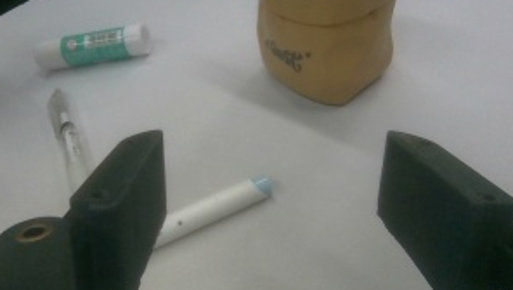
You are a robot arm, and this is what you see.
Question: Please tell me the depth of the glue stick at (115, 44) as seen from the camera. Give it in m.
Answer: Looks like 0.306 meters.

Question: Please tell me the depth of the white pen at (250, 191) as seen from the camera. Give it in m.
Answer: Looks like 0.190 meters.

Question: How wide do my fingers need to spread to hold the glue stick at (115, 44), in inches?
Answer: I'd put it at 1.0 inches.

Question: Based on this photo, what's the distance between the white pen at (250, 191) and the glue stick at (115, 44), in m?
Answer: About 0.187 meters.

